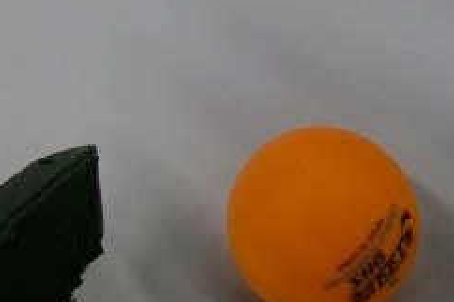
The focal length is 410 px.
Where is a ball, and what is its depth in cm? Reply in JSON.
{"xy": [323, 216], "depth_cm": 7.3}
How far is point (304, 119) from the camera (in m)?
0.119
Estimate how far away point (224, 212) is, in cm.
10.8
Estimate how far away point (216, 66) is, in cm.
13.1
